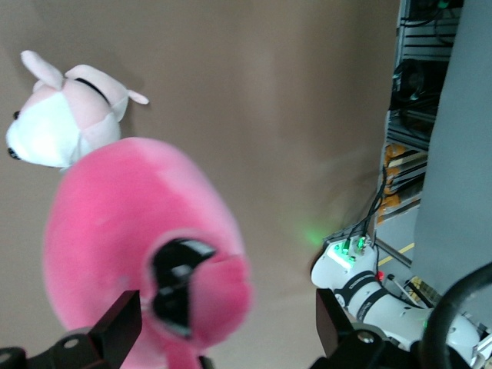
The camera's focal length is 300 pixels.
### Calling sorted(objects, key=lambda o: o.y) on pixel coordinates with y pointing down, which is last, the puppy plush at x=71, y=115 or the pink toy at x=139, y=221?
The pink toy

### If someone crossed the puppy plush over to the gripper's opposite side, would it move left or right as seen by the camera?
Right

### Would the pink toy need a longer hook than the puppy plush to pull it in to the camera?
No

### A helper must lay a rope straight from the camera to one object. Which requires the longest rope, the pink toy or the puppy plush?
The puppy plush

